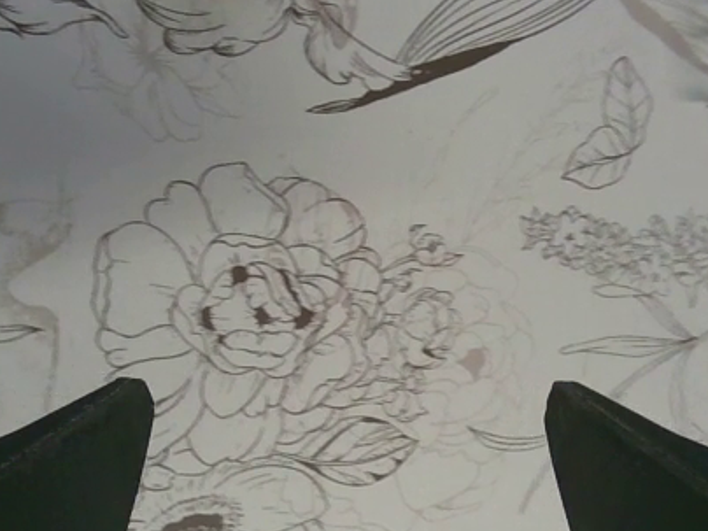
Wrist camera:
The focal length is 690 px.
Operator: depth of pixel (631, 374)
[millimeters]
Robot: 317 millimeters
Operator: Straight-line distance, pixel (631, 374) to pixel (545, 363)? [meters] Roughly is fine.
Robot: 0.05 meters
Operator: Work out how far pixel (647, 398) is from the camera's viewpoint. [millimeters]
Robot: 321 millimeters
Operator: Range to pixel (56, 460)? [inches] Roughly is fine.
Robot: 4 inches
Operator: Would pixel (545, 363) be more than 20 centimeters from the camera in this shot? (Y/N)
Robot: Y
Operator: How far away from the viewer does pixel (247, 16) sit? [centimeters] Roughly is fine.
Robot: 25 centimeters
